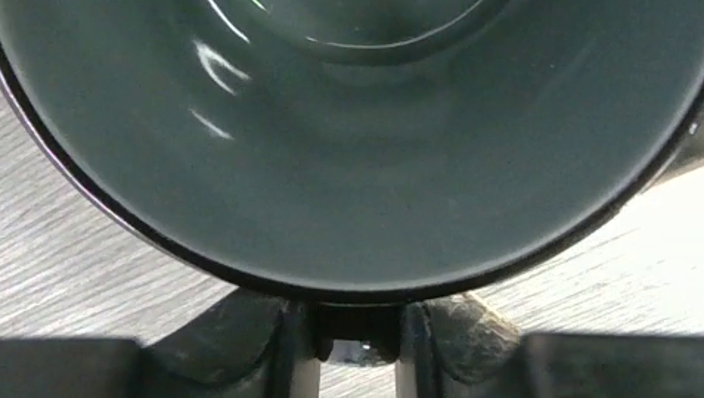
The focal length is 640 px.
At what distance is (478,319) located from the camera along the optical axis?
90 millimetres

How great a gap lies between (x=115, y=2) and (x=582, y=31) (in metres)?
0.080

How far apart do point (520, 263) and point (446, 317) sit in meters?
0.013

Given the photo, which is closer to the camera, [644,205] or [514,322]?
[644,205]

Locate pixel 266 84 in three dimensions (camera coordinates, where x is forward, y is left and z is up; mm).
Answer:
(135, 18, 24)

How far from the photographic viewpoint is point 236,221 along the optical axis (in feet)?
0.332

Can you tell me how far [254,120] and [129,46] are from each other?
27mm

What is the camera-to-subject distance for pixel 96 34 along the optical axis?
0.101 meters

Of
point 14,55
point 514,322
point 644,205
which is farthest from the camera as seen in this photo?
point 514,322

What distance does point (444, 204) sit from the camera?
10.5cm

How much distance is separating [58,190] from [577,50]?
0.522 ft

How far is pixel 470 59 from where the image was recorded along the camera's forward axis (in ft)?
0.444

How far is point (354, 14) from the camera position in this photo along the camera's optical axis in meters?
0.148

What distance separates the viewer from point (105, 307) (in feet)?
0.742

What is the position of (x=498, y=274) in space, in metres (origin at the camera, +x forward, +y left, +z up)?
(0.091, -0.021, -0.011)

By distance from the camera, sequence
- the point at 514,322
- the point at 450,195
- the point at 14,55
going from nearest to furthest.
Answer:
the point at 14,55 < the point at 450,195 < the point at 514,322

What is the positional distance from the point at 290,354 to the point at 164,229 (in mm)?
25

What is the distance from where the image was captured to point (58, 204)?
200 mm

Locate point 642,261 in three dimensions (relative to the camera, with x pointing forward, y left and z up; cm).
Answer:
(21.1, -9.7, -2.1)

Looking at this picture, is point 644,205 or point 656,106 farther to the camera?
point 644,205

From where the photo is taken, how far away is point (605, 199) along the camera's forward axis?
0.279 feet

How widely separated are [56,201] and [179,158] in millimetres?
115

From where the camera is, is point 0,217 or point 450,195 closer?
point 450,195
